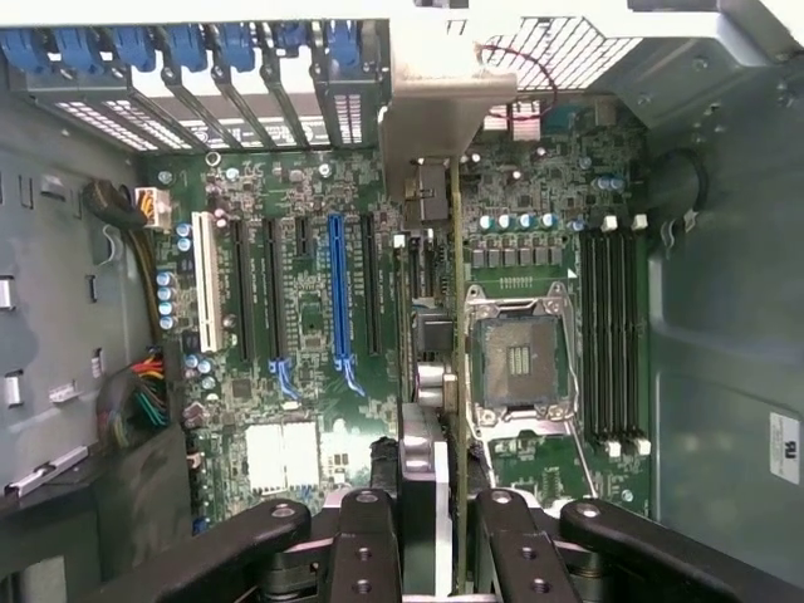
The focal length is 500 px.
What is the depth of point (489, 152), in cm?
32.0
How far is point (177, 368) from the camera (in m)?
0.305
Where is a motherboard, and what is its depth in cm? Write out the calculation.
Position in the image: (283, 300)
Endpoints: (164, 331), (645, 319)
Span in the image = sqrt((645 - 164)**2 + (331 - 319)**2) = 481 px
Real span ~ 31.5 cm
Distance from the camera = focal length * real span / span in the image = 500 * 31.5 / 481 = 32.7 cm
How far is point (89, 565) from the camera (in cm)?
20.2
